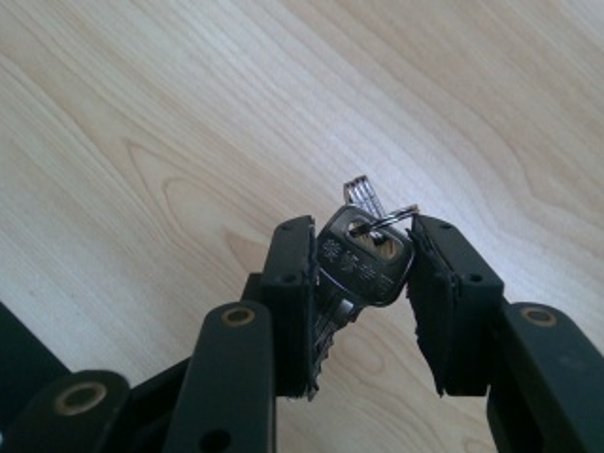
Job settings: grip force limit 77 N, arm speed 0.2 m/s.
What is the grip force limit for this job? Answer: 77 N
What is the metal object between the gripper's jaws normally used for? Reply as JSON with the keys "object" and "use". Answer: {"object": "key", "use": "opening and closing locks"}
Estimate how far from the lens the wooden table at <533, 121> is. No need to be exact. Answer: 8 inches
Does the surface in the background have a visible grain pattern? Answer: Yes, it does.
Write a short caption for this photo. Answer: Keys between black gripper jaws
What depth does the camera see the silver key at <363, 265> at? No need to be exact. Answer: 4 inches
